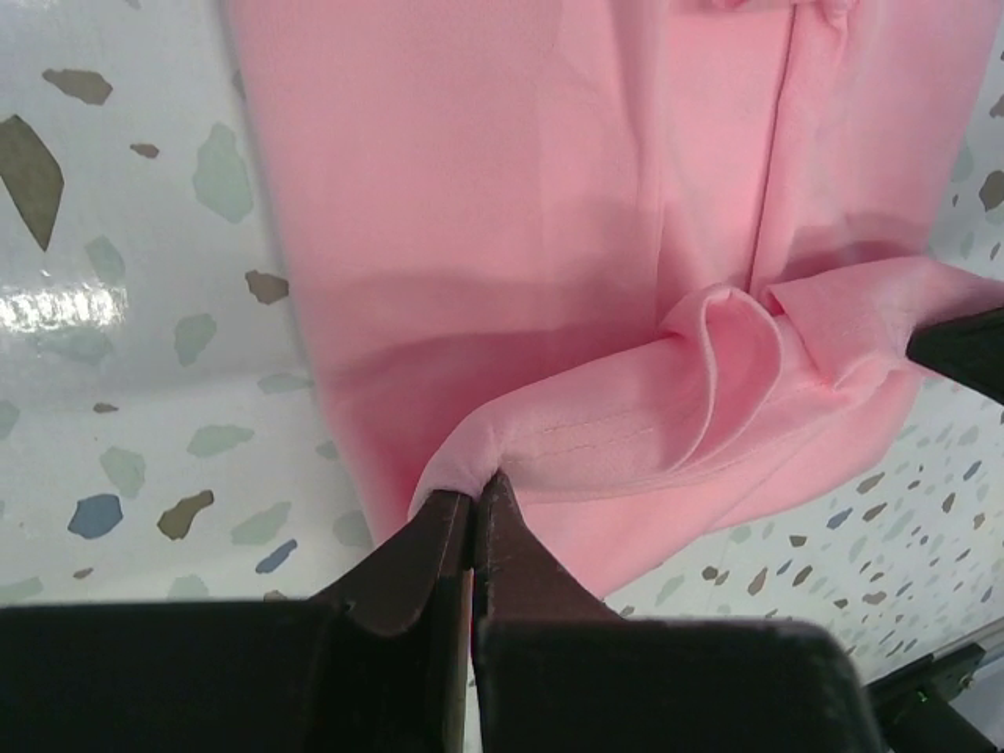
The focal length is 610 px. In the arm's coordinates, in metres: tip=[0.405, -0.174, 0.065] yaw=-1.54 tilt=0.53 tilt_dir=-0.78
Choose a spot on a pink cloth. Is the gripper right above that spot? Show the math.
Pink cloth: at (604, 239)
Going straight down, the gripper lands at: (421, 391)
Offset right in the image ≈ 0.061 m
Offset up in the image ≈ 0.041 m
Image right, in the arm's axes = (cos(yaw), sin(yaw)) = (cos(-1.54), sin(-1.54)) = (0.031, -1.000)
Image up, in the arm's axes = (-sin(yaw), cos(yaw)) = (1.000, 0.031)
Move = offset right · image right + offset up · image up = 0.061 · (0.031, -1.000) + 0.041 · (1.000, 0.031) = (0.043, -0.060) m
Goal = tip + move = (0.405, -0.174) + (0.043, -0.060) = (0.448, -0.234) m
Length of the move = √(0.043² + (-0.060)²) = 0.074 m
Lined up (within 0.02 m)? 0.074 ≥ 0.02, so no
